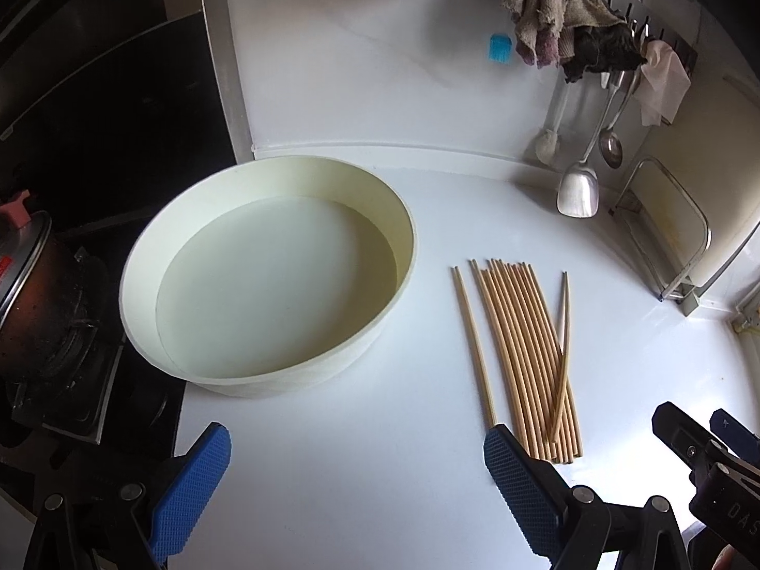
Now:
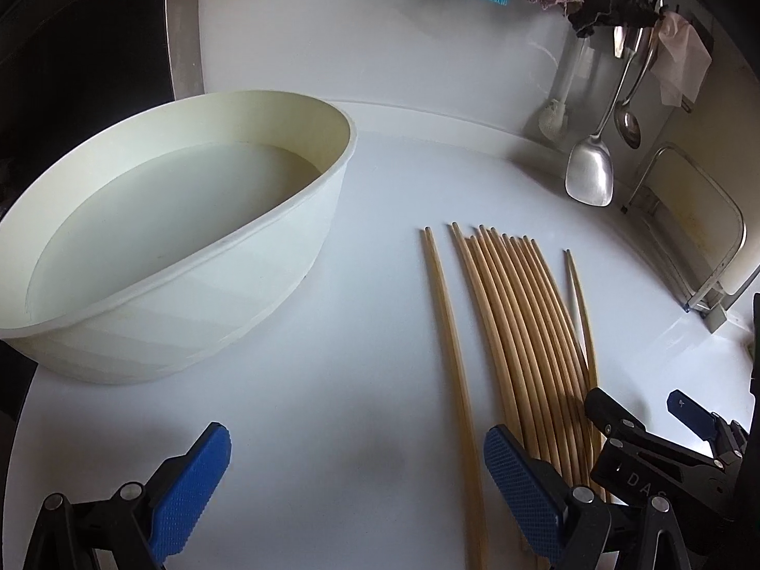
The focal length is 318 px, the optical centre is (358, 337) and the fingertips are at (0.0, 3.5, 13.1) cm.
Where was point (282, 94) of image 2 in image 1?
[338, 163]
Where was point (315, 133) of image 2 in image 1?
[371, 198]
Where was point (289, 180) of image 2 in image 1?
[358, 238]
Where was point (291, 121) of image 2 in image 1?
[348, 185]
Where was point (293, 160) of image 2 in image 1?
[355, 215]
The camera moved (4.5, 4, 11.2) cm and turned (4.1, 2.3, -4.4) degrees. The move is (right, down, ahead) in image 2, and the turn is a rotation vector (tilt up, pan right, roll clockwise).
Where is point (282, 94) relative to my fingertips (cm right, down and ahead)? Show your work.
In image 1: (338, 163)
Lens distortion: too large to triangulate
Depth by eye ≈ 20.2 cm
Right of the camera ≈ -6.3 cm
Down from the camera ≈ -20.2 cm
Offset = (right, down, depth) - fingertips = (-6.3, -20.2, 20.2) - (0.0, 3.5, 13.1) = (-6.3, -23.7, 7.1) cm
If I closed now, would that point be between the fingertips? no
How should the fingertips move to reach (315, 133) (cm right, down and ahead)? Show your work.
In image 1: (371, 198)
Lens distortion: too large to triangulate
Depth by eye ≈ 20.4 cm
Right of the camera ≈ -3.2 cm
Down from the camera ≈ -15.5 cm
Offset = (right, down, depth) - fingertips = (-3.2, -15.5, 20.4) - (0.0, 3.5, 13.1) = (-3.2, -19.0, 7.3) cm
If I closed now, would that point be between the fingertips? no
